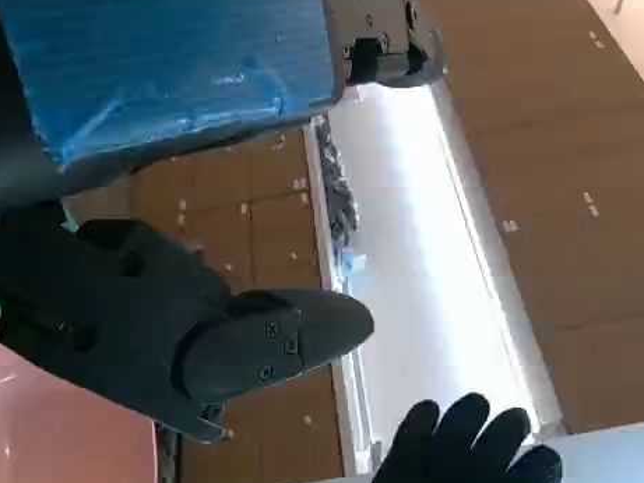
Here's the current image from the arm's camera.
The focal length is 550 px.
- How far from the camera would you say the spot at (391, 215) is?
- It's about 257 cm away.
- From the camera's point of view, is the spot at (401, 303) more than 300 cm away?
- no
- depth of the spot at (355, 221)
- Estimated at 259 cm.
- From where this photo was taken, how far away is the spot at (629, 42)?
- It's about 303 cm away.
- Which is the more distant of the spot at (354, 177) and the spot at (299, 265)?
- The spot at (354, 177) is the more distant one.
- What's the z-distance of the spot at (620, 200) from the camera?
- Roughly 216 cm from the viewpoint.
